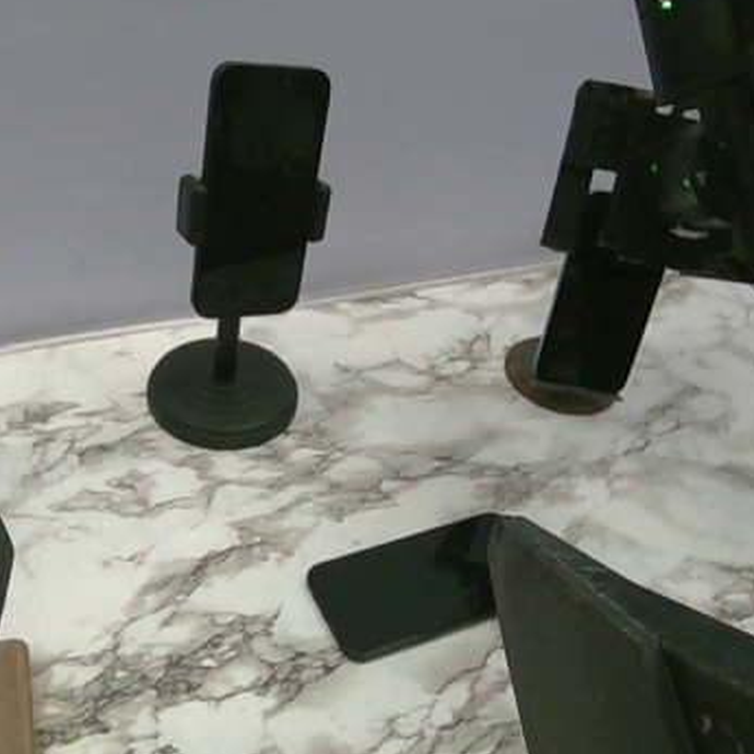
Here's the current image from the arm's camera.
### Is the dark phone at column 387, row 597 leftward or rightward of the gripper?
right

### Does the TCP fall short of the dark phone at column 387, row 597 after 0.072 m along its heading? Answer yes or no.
yes

